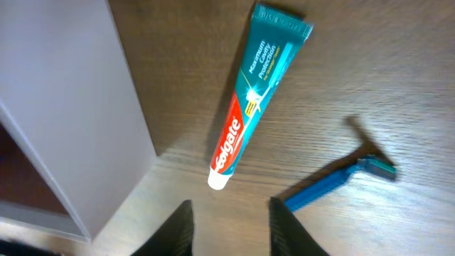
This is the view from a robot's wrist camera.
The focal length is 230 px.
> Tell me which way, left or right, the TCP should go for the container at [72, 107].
left
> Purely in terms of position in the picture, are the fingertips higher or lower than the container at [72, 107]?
Lower
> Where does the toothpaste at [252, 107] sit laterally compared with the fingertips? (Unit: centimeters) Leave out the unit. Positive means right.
1.8
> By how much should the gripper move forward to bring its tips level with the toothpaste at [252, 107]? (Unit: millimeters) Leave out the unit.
78
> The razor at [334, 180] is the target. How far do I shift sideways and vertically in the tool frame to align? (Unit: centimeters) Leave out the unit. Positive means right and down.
8.6, 4.3
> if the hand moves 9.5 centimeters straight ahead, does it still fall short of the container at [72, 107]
No
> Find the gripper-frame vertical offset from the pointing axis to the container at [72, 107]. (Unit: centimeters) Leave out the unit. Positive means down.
-2.5
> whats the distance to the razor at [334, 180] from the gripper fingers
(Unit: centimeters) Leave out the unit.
12.2
